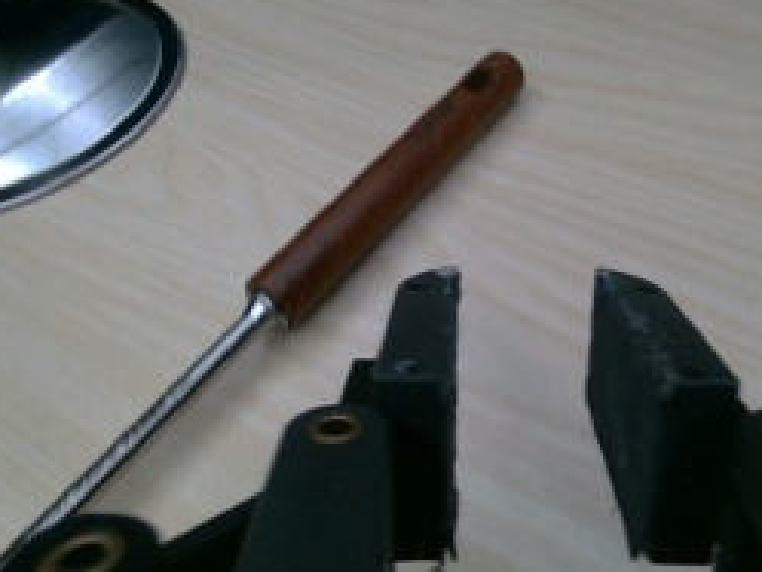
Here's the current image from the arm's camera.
Prompt: What's the distance from my viewpoint to the brown wooden handle, in cm? Reply in plain English.
Response: The depth is 19 centimeters.

Prompt: What is the Euclidean distance between the brown wooden handle at pixel [344, 234] and the brown-handled utensil at pixel [295, 279], in cm? Reply in plain English.
Response: Roughly 2 centimeters in a straight line.

Prompt: what is distance of the brown-handled utensil at pixel [295, 279] to the camera
In cm, please. Reply in plain English.
Response: 18 centimeters, roughly.

